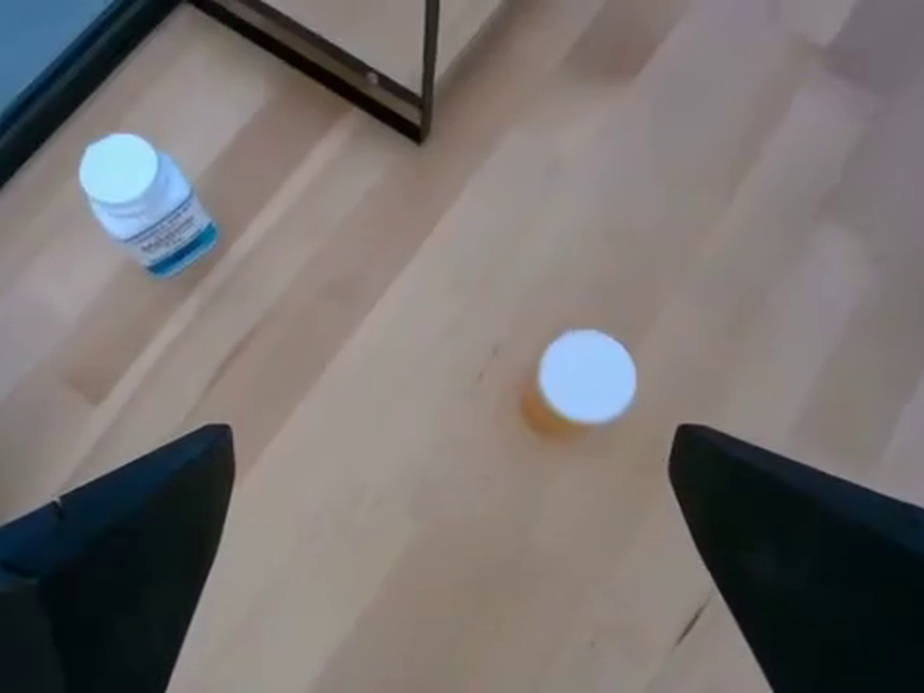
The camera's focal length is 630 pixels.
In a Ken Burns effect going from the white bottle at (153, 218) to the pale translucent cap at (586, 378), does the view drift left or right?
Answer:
Right.
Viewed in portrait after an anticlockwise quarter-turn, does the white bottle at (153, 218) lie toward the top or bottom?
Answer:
Bottom.
